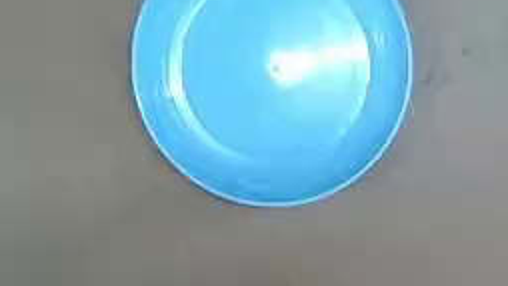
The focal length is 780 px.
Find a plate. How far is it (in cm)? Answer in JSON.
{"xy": [269, 55], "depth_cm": 56.4}
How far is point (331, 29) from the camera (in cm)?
56.2
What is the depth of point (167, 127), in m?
0.561
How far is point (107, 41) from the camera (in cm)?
56.3
